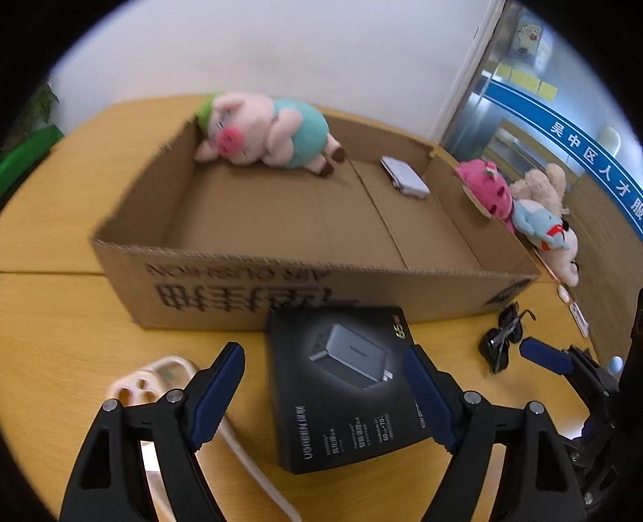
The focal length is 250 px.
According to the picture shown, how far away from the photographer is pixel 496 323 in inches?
10.70

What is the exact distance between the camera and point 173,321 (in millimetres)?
148

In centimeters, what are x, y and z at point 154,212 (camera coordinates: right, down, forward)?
(-14.0, -5.4, 16.5)

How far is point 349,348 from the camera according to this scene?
0.146 metres

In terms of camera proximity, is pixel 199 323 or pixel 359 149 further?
pixel 359 149

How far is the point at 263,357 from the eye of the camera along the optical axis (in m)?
0.172

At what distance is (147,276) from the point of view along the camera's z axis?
10.5 cm

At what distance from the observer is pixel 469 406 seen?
2.46 inches

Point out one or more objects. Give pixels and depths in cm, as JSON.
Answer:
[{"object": "black charger box", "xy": [350, 386], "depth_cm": 13.0}, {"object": "pink pig plush", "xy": [265, 133], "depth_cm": 25.3}, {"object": "beige power strip", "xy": [141, 386], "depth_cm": 11.9}, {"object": "open cardboard box", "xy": [257, 293], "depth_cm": 13.6}]

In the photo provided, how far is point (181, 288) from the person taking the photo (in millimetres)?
119

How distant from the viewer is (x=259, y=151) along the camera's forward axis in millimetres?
270

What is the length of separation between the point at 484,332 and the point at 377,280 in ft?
0.692

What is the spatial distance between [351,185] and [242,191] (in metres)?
0.167

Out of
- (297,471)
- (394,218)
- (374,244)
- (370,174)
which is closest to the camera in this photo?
(297,471)

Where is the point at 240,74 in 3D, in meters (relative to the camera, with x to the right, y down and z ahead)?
(-0.273, -0.673, 0.574)

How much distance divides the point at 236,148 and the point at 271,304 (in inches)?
8.24

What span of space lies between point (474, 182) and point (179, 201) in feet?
1.867
